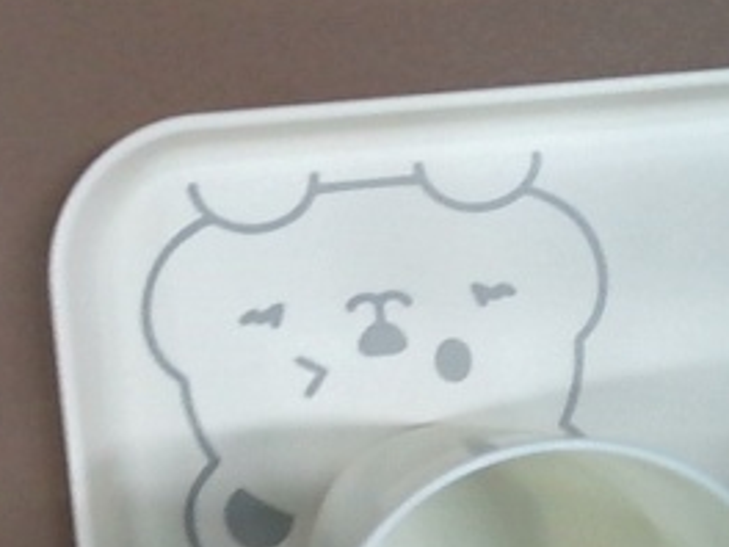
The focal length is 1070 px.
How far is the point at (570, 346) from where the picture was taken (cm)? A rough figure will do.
~25 cm

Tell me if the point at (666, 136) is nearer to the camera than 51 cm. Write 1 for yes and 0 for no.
1

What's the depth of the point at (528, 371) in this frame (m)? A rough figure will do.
~0.25 m

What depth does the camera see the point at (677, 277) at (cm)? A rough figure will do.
~25 cm

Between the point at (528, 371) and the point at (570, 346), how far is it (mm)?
~11 mm

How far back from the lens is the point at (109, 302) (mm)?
~228 mm

